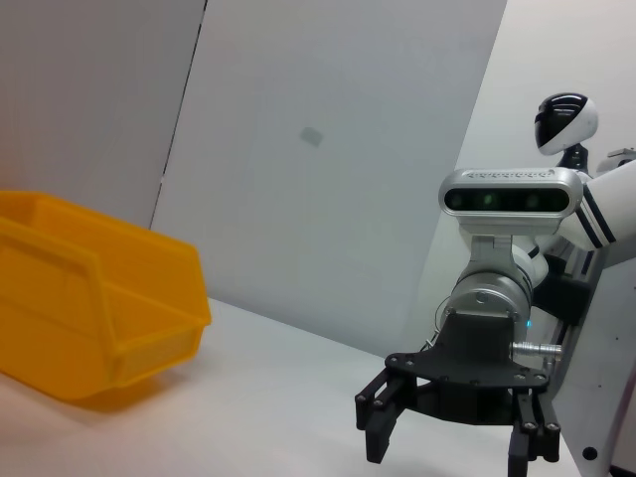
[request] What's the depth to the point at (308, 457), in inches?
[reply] 18.7 inches or so.
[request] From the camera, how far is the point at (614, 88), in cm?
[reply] It's 216.7 centimeters away.
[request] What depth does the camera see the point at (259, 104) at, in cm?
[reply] Looks like 84.3 centimeters.
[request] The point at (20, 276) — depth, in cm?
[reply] 44.9 centimeters.
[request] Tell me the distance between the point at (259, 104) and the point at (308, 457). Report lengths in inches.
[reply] Looks like 20.4 inches.
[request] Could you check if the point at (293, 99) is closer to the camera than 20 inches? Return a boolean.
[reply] False
